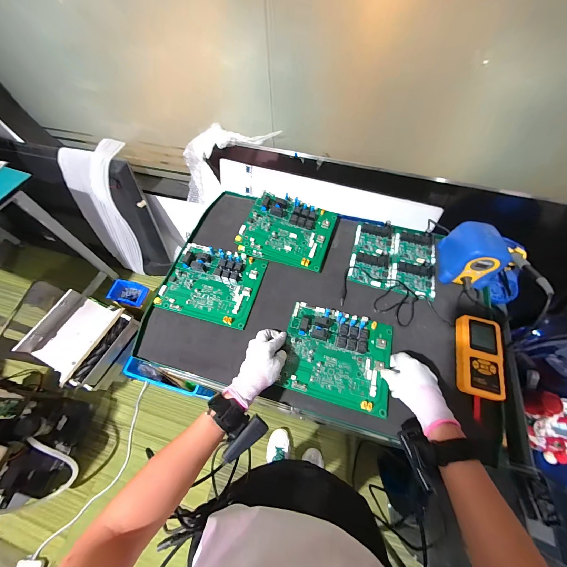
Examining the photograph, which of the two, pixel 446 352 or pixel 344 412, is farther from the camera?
pixel 446 352

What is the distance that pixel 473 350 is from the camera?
0.456 meters

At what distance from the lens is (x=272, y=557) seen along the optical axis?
23.1cm

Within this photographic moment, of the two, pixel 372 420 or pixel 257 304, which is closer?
pixel 372 420

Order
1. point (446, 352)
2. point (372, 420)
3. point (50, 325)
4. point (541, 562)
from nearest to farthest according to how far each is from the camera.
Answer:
point (541, 562) → point (372, 420) → point (446, 352) → point (50, 325)

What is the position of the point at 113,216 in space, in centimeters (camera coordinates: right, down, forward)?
(-79.5, -31.4, 117.7)

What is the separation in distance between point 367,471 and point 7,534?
57.14 inches

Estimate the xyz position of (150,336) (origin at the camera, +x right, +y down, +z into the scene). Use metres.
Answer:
(-0.264, 0.105, 0.498)

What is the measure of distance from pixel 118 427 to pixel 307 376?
119.9cm

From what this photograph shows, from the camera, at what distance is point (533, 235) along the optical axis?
1.114 m

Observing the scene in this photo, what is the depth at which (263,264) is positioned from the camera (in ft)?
1.916

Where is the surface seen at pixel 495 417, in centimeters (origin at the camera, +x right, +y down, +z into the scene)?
(35.9, 22.7, 42.5)

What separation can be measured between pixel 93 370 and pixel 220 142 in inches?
38.65

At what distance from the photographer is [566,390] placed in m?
0.731

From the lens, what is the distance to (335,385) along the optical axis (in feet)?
1.475

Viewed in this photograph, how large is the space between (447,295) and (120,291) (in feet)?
4.412

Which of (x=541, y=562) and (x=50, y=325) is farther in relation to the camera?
(x=50, y=325)

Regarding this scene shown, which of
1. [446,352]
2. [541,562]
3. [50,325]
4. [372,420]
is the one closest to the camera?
[541,562]

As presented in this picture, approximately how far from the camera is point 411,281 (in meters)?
0.557

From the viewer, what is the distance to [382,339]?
488 millimetres

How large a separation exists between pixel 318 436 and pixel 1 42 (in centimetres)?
207.7

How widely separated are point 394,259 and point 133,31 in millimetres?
2261

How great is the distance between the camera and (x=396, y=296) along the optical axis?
542mm
